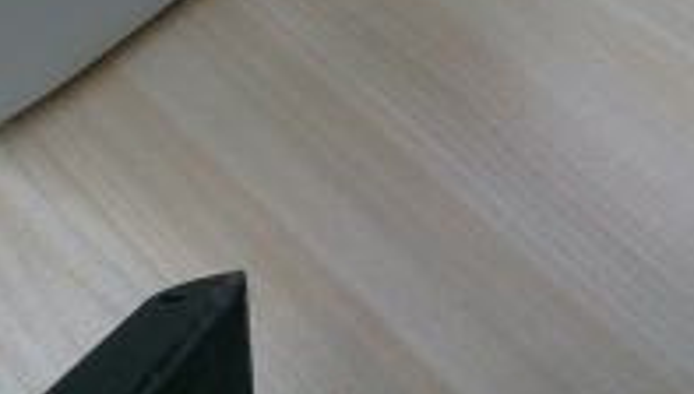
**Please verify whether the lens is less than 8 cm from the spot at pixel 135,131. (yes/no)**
No

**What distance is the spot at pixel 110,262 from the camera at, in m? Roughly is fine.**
Estimated at 0.16 m.

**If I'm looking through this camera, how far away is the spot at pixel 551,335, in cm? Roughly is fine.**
That's 14 cm.

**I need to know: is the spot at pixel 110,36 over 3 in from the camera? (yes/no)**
Yes

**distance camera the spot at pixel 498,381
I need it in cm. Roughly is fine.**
The camera is 13 cm from the spot at pixel 498,381.

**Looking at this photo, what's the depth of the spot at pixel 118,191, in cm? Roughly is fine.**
Close to 16 cm.

